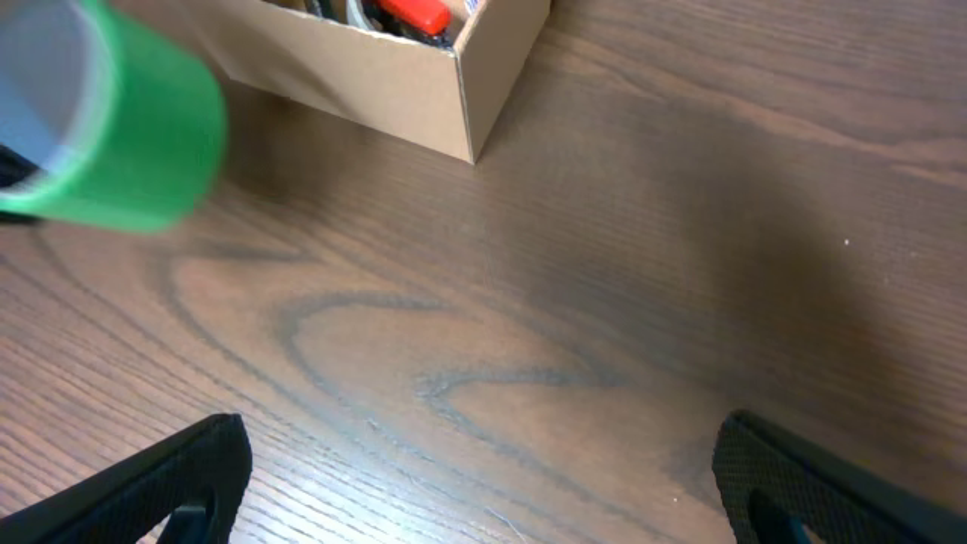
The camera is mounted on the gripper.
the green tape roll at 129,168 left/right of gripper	Left.
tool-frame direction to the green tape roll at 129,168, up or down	Up.
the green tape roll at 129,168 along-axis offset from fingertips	112mm.
